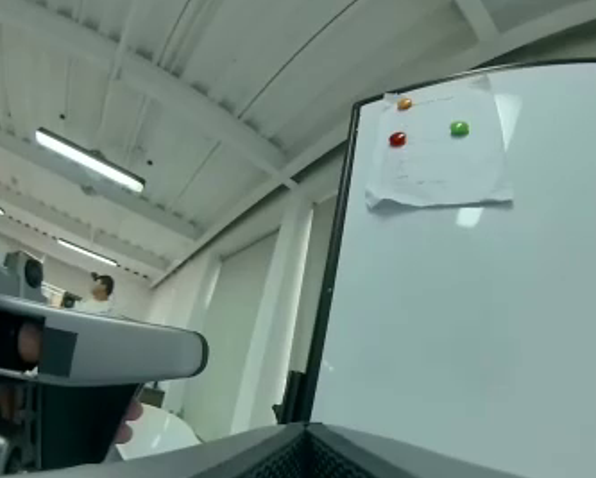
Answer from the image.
Input: checking depth order, pixel (426, 394) or pixel (308, 115) nearer the camera? Tell me briefly.
Output: Depth-wise, of pixel (426, 394) and pixel (308, 115), the nearer is pixel (426, 394).
Input: distance from pixel (426, 394) to pixel (527, 418)? In metres, please. Tell me briefly.
Output: Pixel (426, 394) and pixel (527, 418) sit about 0.10m from each other.
Input: In the actual world, pixel (203, 206) is how far from pixel (308, 115)? In metres, please. Answer in a sentence.
Output: The direct distance between pixel (203, 206) and pixel (308, 115) works out to 1.89m.
Input: Depth of pixel (340, 264) from the viewer? In metres, please. Tell me briefly.
Output: From the lens, pixel (340, 264) is about 0.38m away.
Input: Find the distance between pixel (203, 206) and the camera. In metres, please. Tell me briefly.
Output: The scene depth at pixel (203, 206) is 3.31m.
Input: From the camera's viewpoint, is pixel (310, 119) closer in than pixel (527, 418)?
Output: No
Input: Pixel (340, 264) from pixel (172, 247), distance? In metres, please. Tell me briefly.
Output: The 3D distance between pixel (340, 264) and pixel (172, 247) comes to 4.86m.
